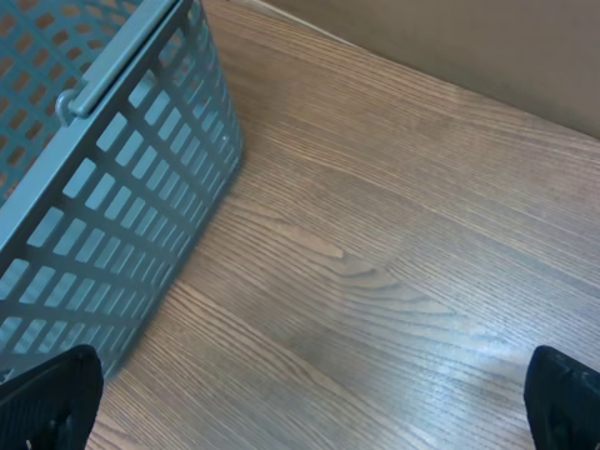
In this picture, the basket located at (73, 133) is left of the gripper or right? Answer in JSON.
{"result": "left"}

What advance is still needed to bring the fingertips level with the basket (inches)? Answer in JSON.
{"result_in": 5.9}

